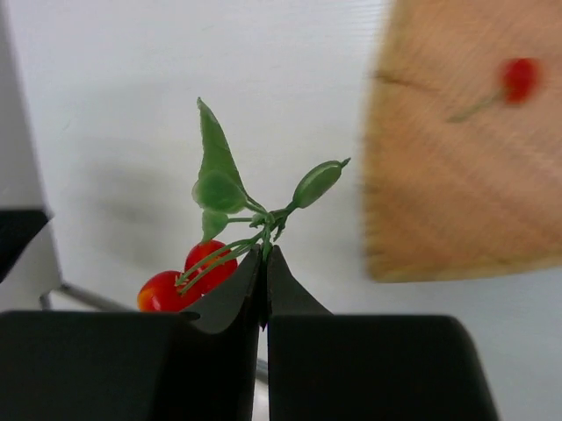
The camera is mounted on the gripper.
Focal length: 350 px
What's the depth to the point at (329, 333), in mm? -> about 32 mm
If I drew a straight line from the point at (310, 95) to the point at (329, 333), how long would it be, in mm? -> about 265 mm
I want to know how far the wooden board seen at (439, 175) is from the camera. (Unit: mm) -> about 229 mm
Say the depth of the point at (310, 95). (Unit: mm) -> about 273 mm
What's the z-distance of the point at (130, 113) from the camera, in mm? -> about 373 mm
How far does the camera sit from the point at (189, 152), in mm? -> about 349 mm
